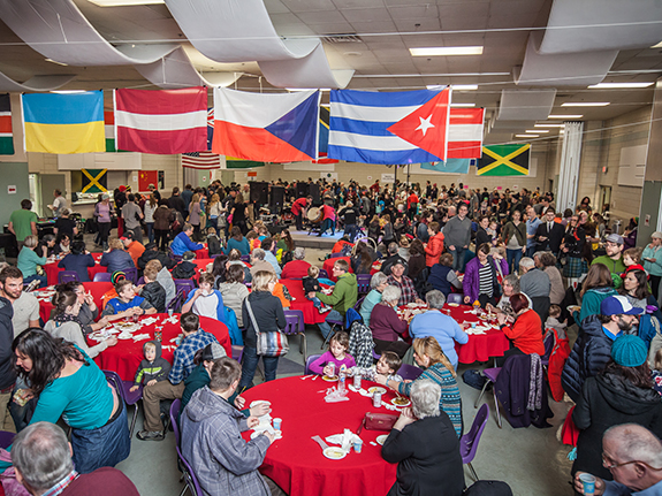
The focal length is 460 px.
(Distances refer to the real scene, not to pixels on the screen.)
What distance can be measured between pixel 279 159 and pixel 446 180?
24.0 meters

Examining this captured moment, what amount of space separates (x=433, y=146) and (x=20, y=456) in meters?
5.59

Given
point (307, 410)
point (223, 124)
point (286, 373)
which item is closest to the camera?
point (307, 410)

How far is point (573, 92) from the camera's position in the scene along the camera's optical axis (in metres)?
12.0

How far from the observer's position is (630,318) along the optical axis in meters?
4.16

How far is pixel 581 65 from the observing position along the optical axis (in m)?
7.67

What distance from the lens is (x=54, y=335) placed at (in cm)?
402

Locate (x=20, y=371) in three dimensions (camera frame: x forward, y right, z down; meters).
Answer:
(2.85, -1.95, 0.77)

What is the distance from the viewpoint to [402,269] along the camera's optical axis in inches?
239

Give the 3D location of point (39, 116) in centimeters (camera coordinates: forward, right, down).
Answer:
(743, -477, -215)

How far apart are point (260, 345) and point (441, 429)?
248 centimetres

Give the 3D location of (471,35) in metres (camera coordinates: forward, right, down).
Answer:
(7.59, 2.27, -3.45)

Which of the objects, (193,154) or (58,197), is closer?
(58,197)

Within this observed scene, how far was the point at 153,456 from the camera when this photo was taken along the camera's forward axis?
4101mm

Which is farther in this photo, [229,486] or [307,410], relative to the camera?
[307,410]

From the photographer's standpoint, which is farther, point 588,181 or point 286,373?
point 588,181

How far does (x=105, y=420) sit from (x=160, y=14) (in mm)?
6095

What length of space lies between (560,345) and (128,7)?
725 cm

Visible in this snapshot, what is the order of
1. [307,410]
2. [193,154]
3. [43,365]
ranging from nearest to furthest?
1. [43,365]
2. [307,410]
3. [193,154]

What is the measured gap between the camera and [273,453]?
2938 mm

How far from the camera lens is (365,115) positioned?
256 inches

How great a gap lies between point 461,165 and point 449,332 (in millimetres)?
12732

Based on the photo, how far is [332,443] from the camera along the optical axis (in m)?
3.07
